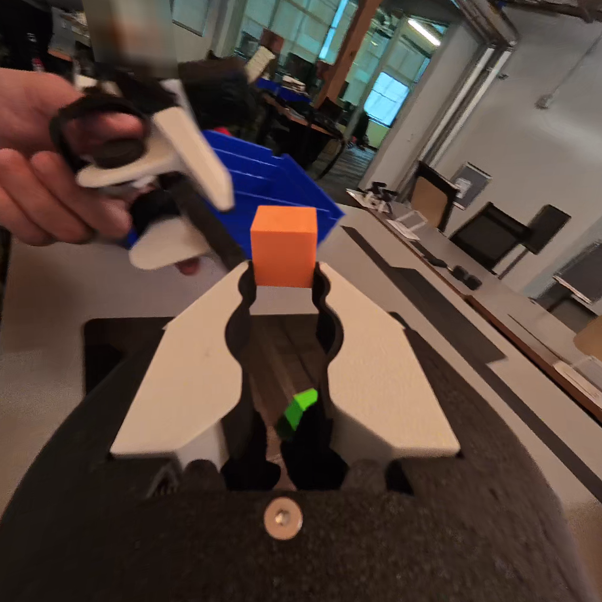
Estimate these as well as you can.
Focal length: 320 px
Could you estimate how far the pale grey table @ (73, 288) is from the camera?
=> The camera is 288 mm from the pale grey table @ (73, 288).
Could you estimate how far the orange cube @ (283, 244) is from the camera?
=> The camera is 120 mm from the orange cube @ (283, 244).
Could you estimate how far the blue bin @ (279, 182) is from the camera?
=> The camera is 585 mm from the blue bin @ (279, 182).
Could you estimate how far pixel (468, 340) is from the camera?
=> The camera is 579 mm from pixel (468, 340).
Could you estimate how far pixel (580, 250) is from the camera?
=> The camera is 4140 mm from pixel (580, 250).
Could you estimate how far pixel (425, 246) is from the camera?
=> The camera is 2179 mm from pixel (425, 246).
